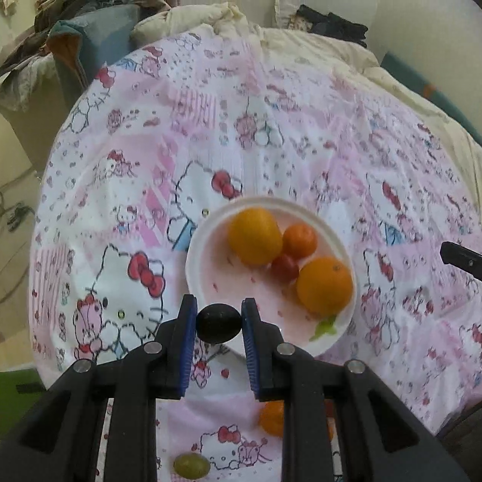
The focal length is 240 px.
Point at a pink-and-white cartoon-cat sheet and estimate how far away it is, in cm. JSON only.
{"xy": [254, 134], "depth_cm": 34.3}
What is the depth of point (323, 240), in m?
0.28
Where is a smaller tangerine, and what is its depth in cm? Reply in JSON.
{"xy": [299, 240], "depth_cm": 25.4}
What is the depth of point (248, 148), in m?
0.34
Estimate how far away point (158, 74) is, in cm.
34.7
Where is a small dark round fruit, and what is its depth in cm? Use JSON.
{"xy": [219, 323], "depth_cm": 11.3}
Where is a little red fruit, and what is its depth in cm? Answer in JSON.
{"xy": [285, 268], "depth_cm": 24.7}
